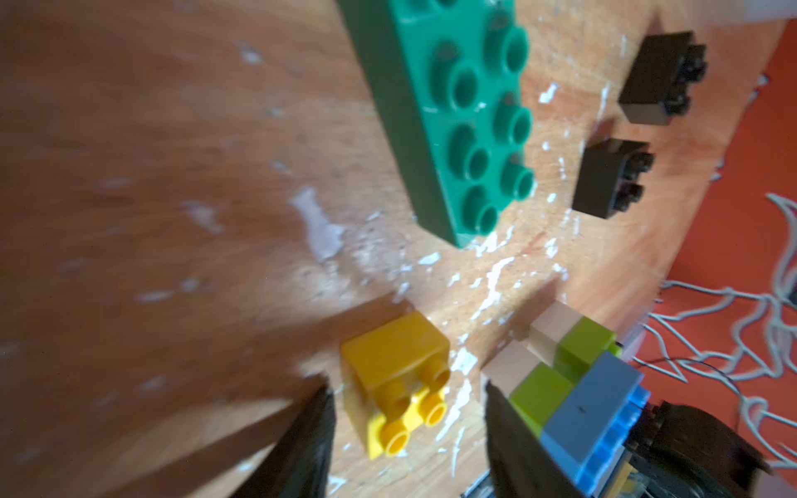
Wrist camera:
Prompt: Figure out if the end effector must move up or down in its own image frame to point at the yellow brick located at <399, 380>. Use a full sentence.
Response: To point right at the yellow brick located at <399, 380>, the image-frame shift for the gripper is up.

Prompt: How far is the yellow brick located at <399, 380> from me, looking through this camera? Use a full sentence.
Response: The yellow brick located at <399, 380> has a depth from the camera of 8.2 cm.

